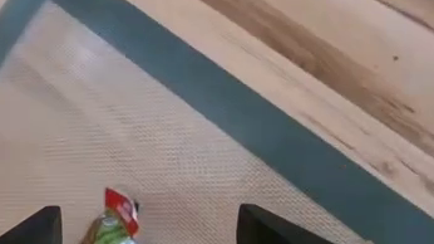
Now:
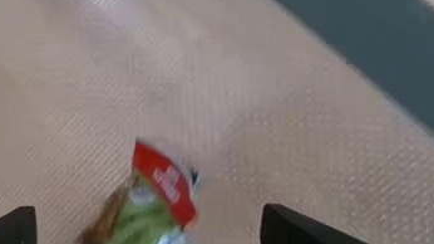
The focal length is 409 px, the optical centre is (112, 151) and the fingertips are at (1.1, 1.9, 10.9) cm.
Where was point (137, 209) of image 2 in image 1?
[106, 229]
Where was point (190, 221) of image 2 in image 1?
[135, 233]
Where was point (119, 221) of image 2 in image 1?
[97, 237]
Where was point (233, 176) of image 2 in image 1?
[162, 204]
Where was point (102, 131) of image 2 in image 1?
[83, 185]
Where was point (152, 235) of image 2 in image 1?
[115, 243]
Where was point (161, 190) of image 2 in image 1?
[120, 216]
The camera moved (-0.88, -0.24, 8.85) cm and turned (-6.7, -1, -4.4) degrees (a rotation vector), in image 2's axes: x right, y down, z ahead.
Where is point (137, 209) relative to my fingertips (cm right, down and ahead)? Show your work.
In image 1: (106, 229)
Lens distortion: small
With the camera's turn undone = (106, 229) rotated by (6.7, 1, 4.4) degrees = (109, 180)
Shift in y = 180 − 209 = -29 px
Pixels from centre = 180 − 151 = 29 px
Depth = (focal length × move down − pixels from centre × move ahead) / shift = (409 × (-0.24) − 29 × 8.85) / (-29) = (-98.16 − 256.65) / (-29) = -354.81 / (-29) = 12.2 cm
Right of the camera = (x − centre x) × depth / focal length = (137 − 112) × 12.2 / 409 = 0.7 cm
Down from the camera = (y − centre y) × depth / focal length = (209 − 151) × 12.2 / 409 = 1.7 cm
Offset = (right, down, depth) − fingertips = (0.7, 1.7, 12.2) − (1.1, 1.9, 10.9) = (-0.4, -0.2, 1.3) cm
Is that point where the fingertips would close? maybe
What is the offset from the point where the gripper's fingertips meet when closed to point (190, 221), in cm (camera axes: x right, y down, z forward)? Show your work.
In image 1: (135, 233)
Lens distortion: small
With the camera's turn undone = (135, 233) rotated by (6.7, 1, 4.4) degrees = (137, 186)
Shift in x = 137 − 190 = -53 px
Pixels from centre = 137 − 112 = 25 px
Depth = (focal length × move right − pixels from centre × move ahead) / shift = (409 × (-0.88) − 25 × 8.85) / (-53) = (-359.92 − 221.25) / (-53) = -581.17 / (-53) = 11.0 cm
Right of the camera = (x − centre x) × depth / focal length = (190 − 112) × 11.0 / 409 = 2.1 cm
Down from the camera = (y − centre y) × depth / focal length = (221 − 151) × 11.0 / 409 = 1.9 cm
Offset = (right, down, depth) − fingertips = (2.1, 1.9, 11.0) − (1.1, 1.9, 10.9) = (1.0, 0.0, 0.1) cm
Is that point where the fingertips would close? yes
